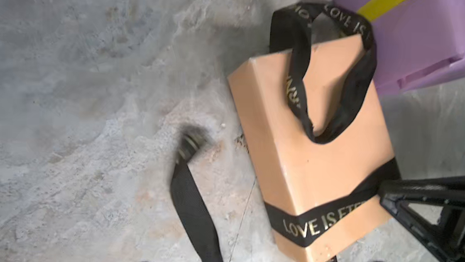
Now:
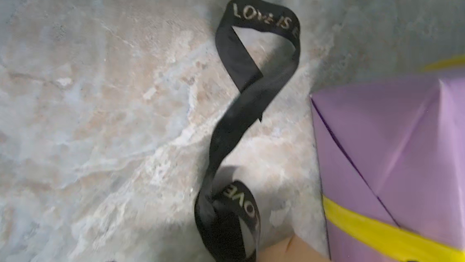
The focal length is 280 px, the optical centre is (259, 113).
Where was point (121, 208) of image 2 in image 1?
[203, 10]
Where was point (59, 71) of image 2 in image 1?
out of view
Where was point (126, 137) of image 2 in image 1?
out of view
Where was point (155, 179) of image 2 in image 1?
out of view
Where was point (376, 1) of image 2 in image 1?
out of view
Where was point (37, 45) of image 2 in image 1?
out of view
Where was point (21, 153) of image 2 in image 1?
out of view
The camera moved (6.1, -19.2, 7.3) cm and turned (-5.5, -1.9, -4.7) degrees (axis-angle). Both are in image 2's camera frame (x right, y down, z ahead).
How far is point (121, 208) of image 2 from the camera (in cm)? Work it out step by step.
Same point in image 1: (203, 10)
Lens distortion: small, but non-square pixels can throw off triangulation
Depth by eye ≈ 19.9 cm
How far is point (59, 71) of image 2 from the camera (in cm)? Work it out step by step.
Same point in image 1: out of view, so can't triangulate
Depth by eye ≈ 18.7 cm
